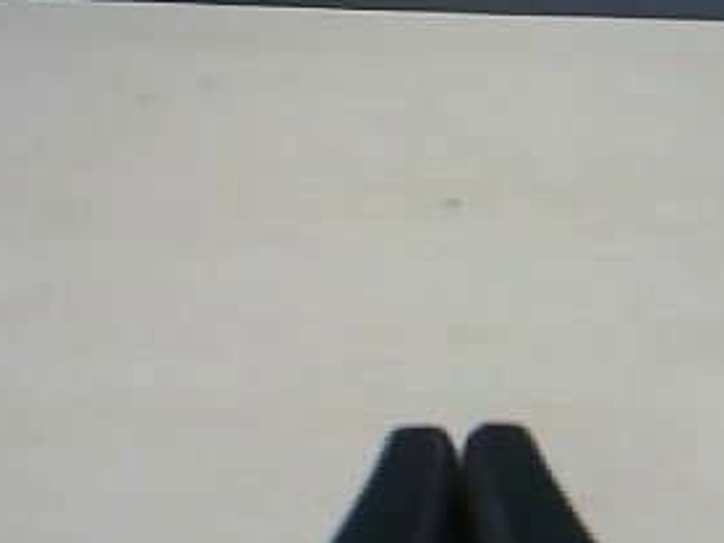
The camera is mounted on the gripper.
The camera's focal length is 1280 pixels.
[INFO] point (482, 233) z distance from camera (millimeters): 516
[INFO] distance from camera to point (186, 473) (millimeters): 403
[INFO] point (369, 432) camera distance (millimeters): 417
[INFO] point (108, 56) vs point (712, 437) nearer: point (712, 437)
[INFO] point (458, 486) observed depth (millimeters): 104
